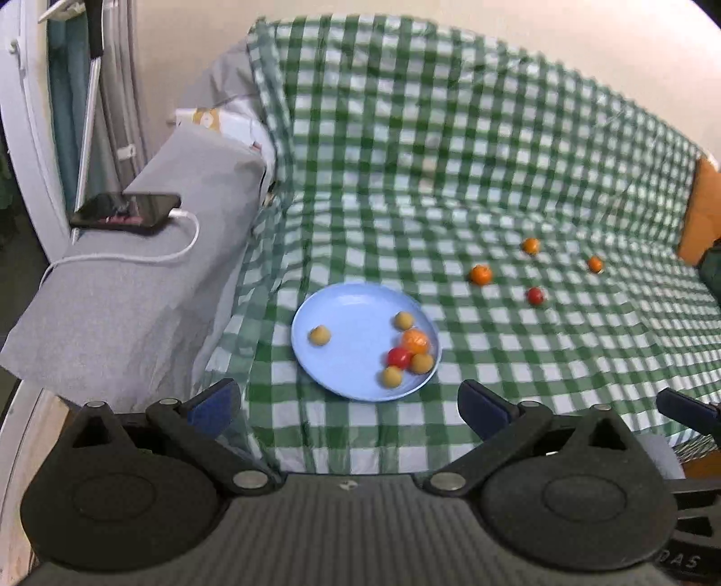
- farther from camera (the round pale-blue plastic plate at (x=352, y=315) vs the red cherry tomato at (x=399, y=357)): The round pale-blue plastic plate
- farther from camera (the point at (x=119, y=267) vs the black phone at (x=128, y=211)): The black phone at (x=128, y=211)
- farther from camera (the orange mandarin at (x=415, y=341) vs the point at (x=579, y=203)): The point at (x=579, y=203)
- farther from camera (the point at (x=148, y=276) vs the point at (x=601, y=319)): The point at (x=601, y=319)
- the point at (x=547, y=285) z distance from camera: 592 mm
- the point at (x=122, y=68) camera range: 606 mm
- the point at (x=258, y=54) observed depth: 562 mm
- d(the round pale-blue plastic plate at (x=352, y=315), the black phone at (x=128, y=211)): 339 mm
